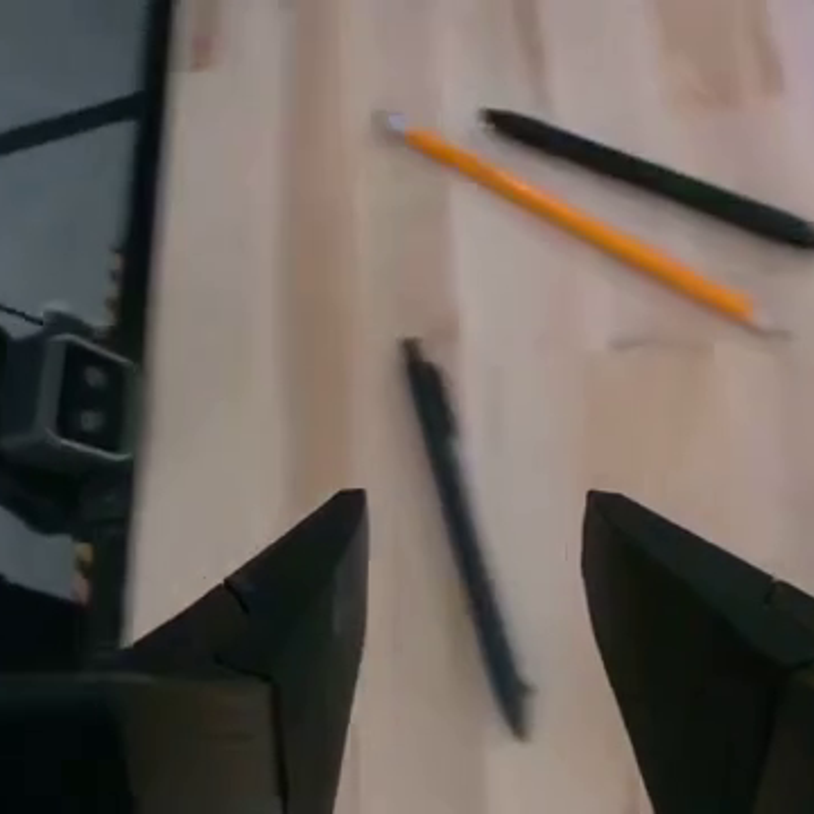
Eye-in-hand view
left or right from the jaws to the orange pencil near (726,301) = Right
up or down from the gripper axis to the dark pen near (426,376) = Down
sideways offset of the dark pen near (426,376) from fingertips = Left: 0.8 cm
